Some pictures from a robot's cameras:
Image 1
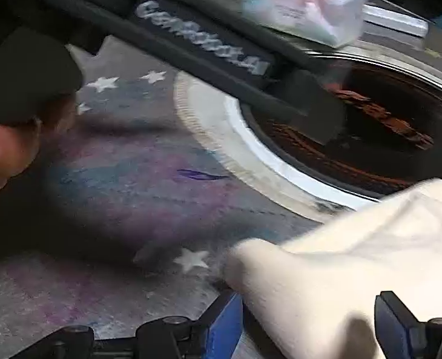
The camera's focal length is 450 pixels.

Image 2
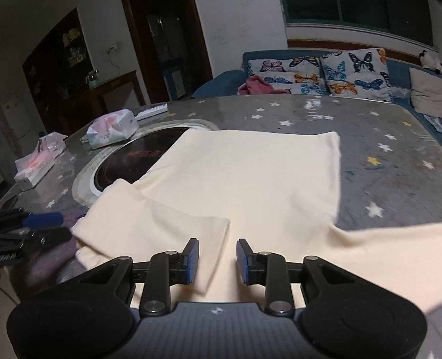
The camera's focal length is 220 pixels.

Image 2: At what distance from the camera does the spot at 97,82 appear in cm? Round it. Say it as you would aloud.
two hundred twenty-five centimetres
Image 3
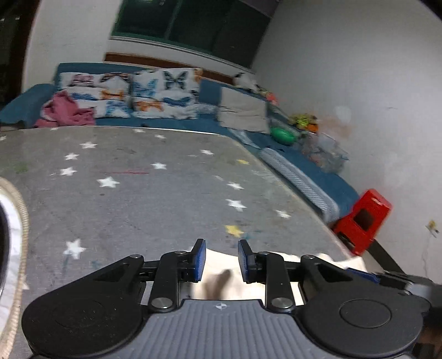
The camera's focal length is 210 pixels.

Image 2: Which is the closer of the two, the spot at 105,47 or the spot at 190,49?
the spot at 105,47
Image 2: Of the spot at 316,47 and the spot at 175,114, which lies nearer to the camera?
the spot at 175,114
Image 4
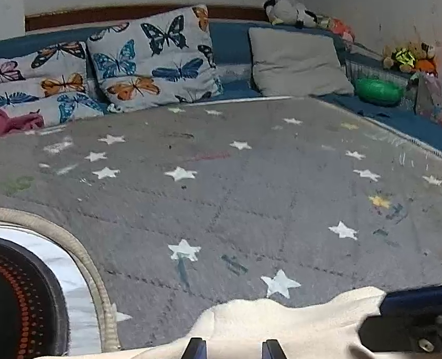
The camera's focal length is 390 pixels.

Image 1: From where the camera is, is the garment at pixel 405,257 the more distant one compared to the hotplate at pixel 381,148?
no
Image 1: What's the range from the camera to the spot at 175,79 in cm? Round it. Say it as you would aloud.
thirty-seven centimetres
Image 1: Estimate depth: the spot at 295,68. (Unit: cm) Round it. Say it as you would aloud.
thirteen centimetres
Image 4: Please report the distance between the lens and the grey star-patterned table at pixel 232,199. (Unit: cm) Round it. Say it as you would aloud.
thirty-three centimetres
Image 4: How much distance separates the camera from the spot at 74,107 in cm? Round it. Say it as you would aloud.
one hundred forty-nine centimetres
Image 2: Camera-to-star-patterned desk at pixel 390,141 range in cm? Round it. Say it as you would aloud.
twenty-nine centimetres
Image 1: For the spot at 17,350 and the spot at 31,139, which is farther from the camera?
the spot at 17,350
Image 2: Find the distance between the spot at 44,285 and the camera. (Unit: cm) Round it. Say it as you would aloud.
eighteen centimetres
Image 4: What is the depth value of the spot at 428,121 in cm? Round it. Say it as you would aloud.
one hundred eighty-two centimetres
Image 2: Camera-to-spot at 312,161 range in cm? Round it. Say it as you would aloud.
twenty-seven centimetres
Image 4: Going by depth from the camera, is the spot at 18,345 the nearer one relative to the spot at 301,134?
yes
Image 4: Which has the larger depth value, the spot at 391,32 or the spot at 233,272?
the spot at 391,32
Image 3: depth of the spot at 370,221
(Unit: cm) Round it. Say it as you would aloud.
one hundred thirty-four centimetres
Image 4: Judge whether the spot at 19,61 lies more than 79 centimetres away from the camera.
yes
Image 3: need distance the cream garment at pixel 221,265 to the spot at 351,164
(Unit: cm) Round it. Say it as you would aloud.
two hundred three centimetres
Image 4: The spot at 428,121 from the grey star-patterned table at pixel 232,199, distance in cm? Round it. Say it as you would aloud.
one hundred eighty-seven centimetres
